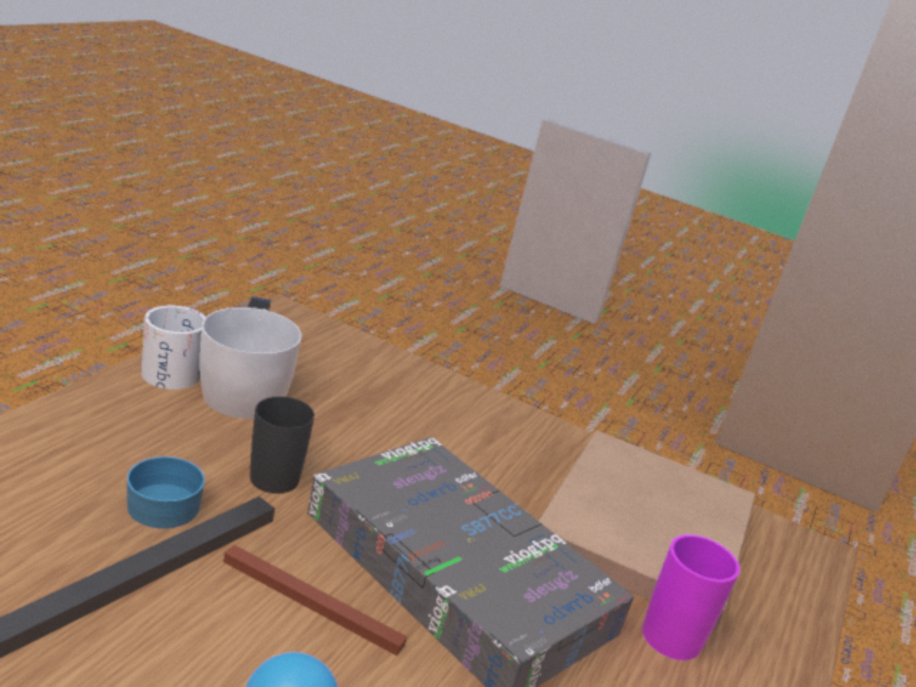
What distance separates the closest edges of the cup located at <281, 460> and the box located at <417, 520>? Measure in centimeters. Approx. 3.1 cm.
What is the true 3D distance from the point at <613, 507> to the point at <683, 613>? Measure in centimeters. Approx. 16.7 cm.
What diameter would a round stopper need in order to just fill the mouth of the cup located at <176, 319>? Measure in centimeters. Approx. 5.4 cm.
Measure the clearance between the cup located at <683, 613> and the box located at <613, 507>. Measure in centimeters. Approx. 0.7 cm.
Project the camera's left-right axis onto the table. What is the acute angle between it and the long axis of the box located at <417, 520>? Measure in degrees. Approx. 47°.
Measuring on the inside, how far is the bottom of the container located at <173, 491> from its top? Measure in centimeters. Approx. 2.7 cm.
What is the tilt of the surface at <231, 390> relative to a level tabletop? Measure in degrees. Approx. 84°.
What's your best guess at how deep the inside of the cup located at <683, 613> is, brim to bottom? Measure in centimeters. Approx. 8.4 cm.
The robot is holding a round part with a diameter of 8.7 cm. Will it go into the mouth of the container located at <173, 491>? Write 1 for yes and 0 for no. 0
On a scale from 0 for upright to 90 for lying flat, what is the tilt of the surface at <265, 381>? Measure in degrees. Approx. 4°.
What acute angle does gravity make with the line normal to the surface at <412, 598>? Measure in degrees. Approx. 90°.
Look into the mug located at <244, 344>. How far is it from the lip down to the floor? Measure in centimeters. Approx. 7.7 cm.
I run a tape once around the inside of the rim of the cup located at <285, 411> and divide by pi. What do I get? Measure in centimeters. Approx. 5.0 cm.
